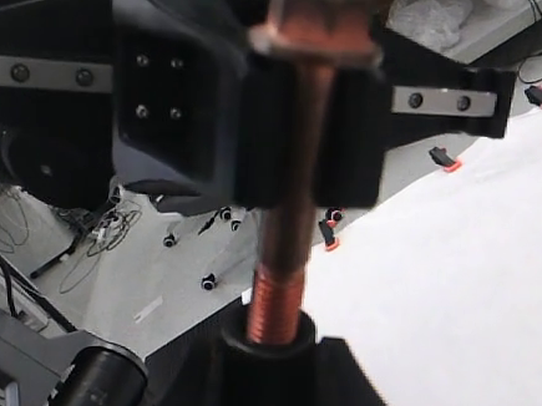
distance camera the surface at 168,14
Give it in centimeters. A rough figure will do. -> 11 centimeters
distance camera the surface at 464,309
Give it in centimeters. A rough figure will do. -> 55 centimeters
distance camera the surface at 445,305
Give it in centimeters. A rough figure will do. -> 56 centimeters
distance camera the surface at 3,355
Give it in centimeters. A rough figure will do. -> 49 centimeters
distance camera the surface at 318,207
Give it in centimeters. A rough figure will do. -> 9 centimeters
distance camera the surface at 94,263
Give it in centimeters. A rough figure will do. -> 390 centimeters
